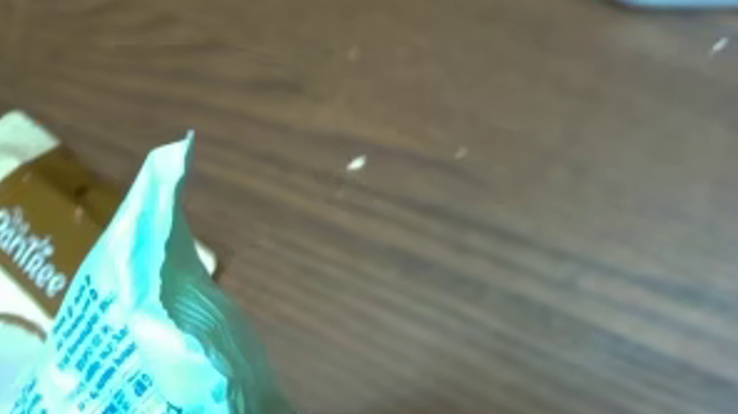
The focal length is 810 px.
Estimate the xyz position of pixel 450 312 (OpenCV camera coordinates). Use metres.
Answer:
(0.029, 0.039, 0.313)

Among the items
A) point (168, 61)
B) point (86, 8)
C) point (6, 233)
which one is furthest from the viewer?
point (86, 8)

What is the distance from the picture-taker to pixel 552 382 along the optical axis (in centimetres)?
29.7

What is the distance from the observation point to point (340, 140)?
34.6 centimetres

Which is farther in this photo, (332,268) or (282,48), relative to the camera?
(282,48)

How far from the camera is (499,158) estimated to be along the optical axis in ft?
1.07

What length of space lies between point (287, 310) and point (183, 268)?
0.23 metres

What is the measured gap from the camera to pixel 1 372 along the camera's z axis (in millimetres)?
339

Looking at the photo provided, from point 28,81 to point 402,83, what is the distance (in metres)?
0.20

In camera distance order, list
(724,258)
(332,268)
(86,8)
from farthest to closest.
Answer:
(86,8) → (332,268) → (724,258)

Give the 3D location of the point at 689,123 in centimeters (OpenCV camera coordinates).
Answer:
(11.5, -3.1, 31.0)

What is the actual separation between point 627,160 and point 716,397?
0.09 meters

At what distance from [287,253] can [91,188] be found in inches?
3.97

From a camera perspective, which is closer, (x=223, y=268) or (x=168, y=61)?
(x=223, y=268)

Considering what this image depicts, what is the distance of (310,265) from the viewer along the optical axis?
334mm

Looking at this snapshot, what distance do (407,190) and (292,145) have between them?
0.184ft

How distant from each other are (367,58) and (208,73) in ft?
0.26

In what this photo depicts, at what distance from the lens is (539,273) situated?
0.31 meters

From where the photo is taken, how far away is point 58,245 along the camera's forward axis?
347mm

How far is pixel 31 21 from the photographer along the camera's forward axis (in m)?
0.42

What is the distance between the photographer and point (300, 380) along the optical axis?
32.1 centimetres

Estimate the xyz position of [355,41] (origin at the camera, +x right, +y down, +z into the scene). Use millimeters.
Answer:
(-7, -74, 358)

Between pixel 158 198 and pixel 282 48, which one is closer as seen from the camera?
pixel 158 198
